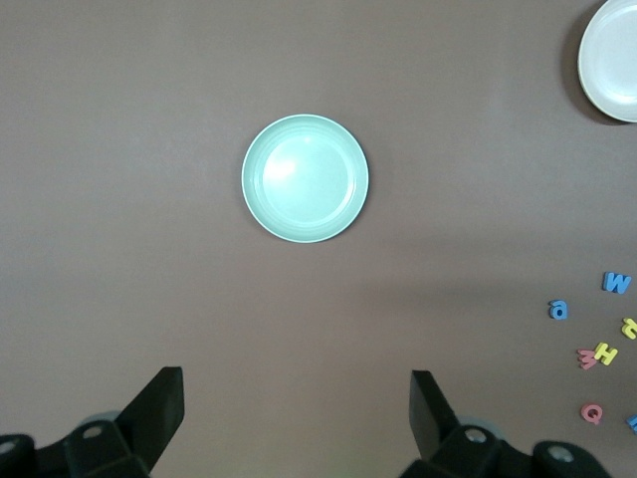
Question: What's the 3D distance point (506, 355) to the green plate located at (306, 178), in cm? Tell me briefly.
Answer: Point (506, 355) and the green plate located at (306, 178) are 46.1cm apart.

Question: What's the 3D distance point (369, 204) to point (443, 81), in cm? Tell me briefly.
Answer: Point (369, 204) and point (443, 81) are 22.6cm apart.

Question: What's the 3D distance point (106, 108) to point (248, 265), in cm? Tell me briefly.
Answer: Point (106, 108) and point (248, 265) are 34.3cm apart.

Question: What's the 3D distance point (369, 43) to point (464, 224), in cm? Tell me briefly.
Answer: Point (369, 43) and point (464, 224) are 32.7cm apart.

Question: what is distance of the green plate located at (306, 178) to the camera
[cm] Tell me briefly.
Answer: The camera sees the green plate located at (306, 178) at a depth of 62.4cm.

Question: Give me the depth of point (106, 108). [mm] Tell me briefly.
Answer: Point (106, 108) appears at a camera distance of 620mm.

